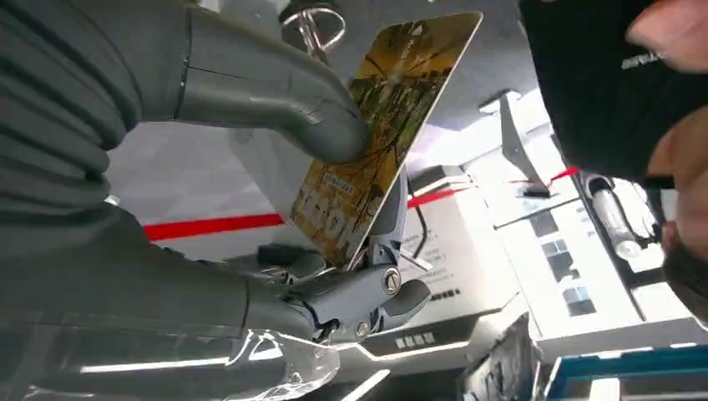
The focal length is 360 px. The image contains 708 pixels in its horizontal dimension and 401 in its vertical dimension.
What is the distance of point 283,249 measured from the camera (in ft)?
3.57

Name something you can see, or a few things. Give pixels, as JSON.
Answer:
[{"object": "card", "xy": [379, 134]}]

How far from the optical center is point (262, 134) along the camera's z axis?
1.11 m

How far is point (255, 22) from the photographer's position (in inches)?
48.30

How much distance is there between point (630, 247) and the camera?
148.1 cm
